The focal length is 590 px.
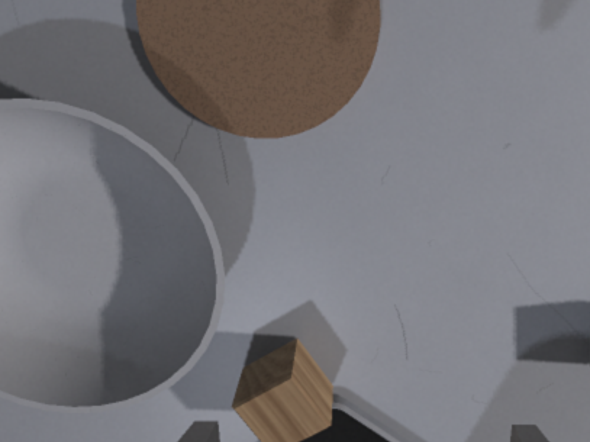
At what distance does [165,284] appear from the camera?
0.251m

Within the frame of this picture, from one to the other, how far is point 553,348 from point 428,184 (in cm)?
9.7

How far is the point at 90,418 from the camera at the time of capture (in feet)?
0.937

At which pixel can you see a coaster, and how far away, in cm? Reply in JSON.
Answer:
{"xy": [260, 41], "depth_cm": 21.6}

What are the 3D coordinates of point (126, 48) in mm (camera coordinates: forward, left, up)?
(226, 61, 63)

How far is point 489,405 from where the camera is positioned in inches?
10.47

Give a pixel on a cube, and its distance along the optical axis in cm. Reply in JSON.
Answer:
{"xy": [284, 397], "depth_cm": 23.8}

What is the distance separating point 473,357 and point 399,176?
92 mm

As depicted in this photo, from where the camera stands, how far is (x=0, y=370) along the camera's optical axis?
9.72 inches

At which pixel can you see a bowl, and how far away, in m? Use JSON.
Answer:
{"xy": [52, 257], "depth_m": 0.254}

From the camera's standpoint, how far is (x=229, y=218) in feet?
0.805

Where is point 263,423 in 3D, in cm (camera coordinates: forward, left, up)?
(24.3, 1.3, -8.3)

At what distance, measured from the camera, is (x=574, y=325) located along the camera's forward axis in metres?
0.248

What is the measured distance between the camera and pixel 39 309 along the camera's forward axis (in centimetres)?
25.9

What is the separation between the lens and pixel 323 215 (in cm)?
24.1
